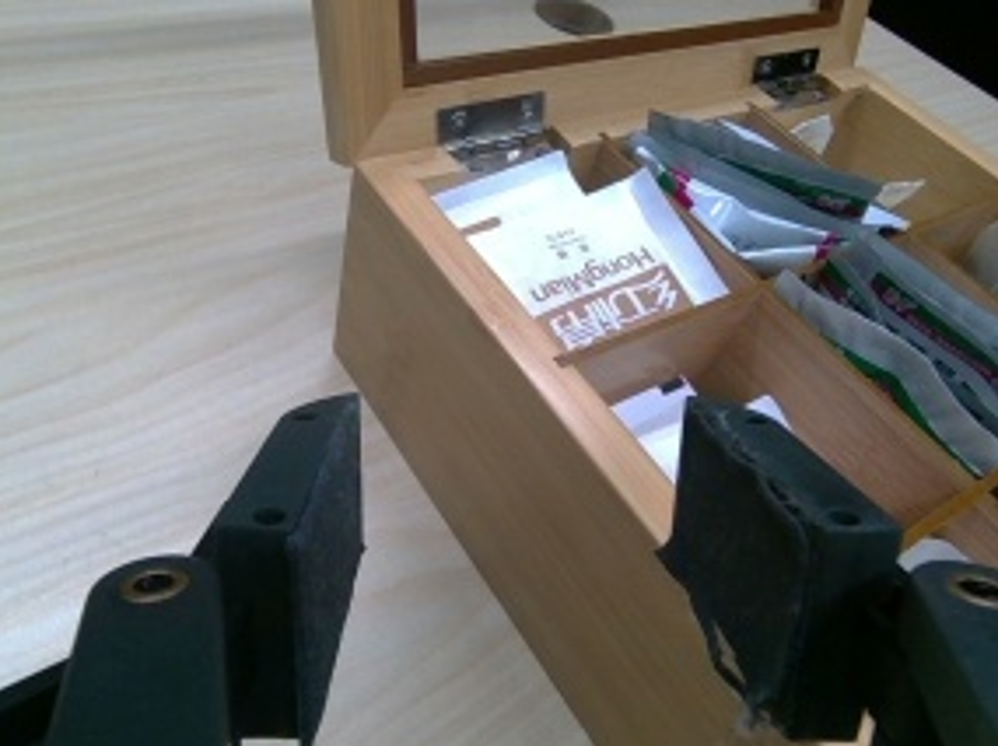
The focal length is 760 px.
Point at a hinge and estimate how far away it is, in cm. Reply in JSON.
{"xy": [491, 131], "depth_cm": 21.9}
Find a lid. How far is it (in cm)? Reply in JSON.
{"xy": [418, 57], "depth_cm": 19.9}
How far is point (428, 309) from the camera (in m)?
0.191
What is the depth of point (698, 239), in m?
0.212
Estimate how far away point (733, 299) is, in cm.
19.5
